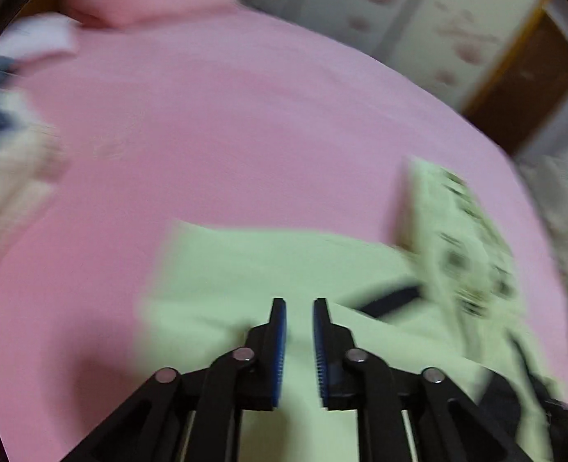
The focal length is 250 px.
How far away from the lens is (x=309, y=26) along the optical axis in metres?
1.395

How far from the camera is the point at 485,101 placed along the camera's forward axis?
1464 mm

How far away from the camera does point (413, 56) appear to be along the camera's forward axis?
4.175ft

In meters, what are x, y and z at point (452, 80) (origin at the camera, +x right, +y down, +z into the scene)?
(1.172, -1.094, 1.260)

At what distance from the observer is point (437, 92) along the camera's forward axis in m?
1.389

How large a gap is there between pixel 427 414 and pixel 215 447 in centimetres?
5.2

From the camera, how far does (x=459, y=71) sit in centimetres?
117.2

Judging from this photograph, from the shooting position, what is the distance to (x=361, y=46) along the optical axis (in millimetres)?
1382

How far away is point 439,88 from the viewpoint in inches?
53.33

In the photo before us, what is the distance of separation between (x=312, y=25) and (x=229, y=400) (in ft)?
6.706

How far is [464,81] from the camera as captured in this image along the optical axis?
1.210 metres

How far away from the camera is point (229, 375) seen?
0.064m

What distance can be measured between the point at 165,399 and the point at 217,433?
0.066ft

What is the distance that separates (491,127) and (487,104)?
238 mm

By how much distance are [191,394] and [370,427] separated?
50mm

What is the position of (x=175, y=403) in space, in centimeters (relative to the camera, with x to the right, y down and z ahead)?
(-3.1, 4.7, 5.3)

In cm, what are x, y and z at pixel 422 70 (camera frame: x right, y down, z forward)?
(95.3, -115.3, 132.0)
